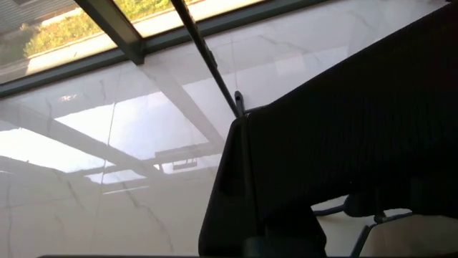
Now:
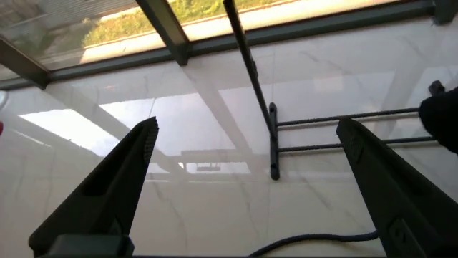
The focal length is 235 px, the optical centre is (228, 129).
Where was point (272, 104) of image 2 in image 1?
[237, 92]
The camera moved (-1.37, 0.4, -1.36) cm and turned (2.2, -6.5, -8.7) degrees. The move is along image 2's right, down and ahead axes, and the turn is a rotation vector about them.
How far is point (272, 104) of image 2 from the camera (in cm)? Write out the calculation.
Match in image 1: (237, 92)
Lens distortion: small
With the camera's turn undone = (237, 92) rotated by (-2.2, 6.5, 8.7) degrees = (269, 105)
Parallax in x = 269 − 272 = -3 px, too small to triangulate
Estimated depth ≈ 89.5 cm
